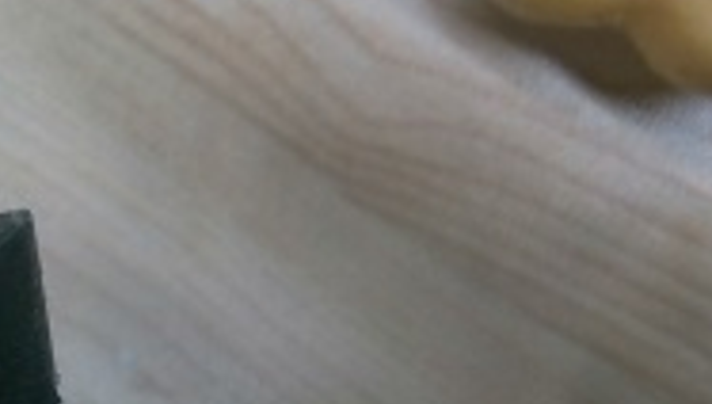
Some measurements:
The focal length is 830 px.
Depth reading at pixel (257, 371)?
around 0.120 meters
Depth reading at pixel (173, 371)?
around 0.122 meters
Depth reading at pixel (435, 238)?
around 0.116 meters
Depth reading at pixel (481, 390)?
around 0.118 meters
Depth reading at pixel (664, 43)?
around 0.094 meters
